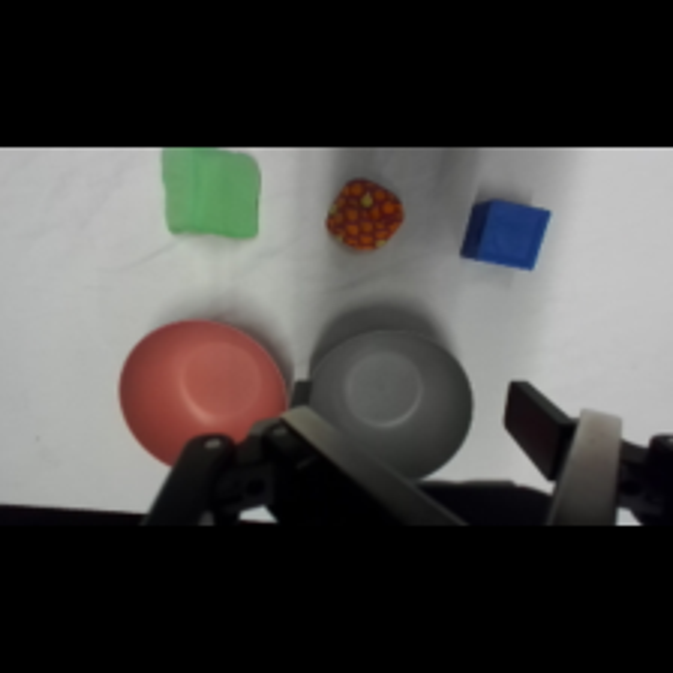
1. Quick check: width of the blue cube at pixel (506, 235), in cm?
about 6.5 cm
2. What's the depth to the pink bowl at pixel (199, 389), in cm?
about 42.9 cm
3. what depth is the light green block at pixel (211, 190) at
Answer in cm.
about 33.8 cm
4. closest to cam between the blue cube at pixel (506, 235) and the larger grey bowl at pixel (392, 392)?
the blue cube
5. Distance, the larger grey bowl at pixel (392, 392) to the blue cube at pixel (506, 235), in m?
about 0.204 m
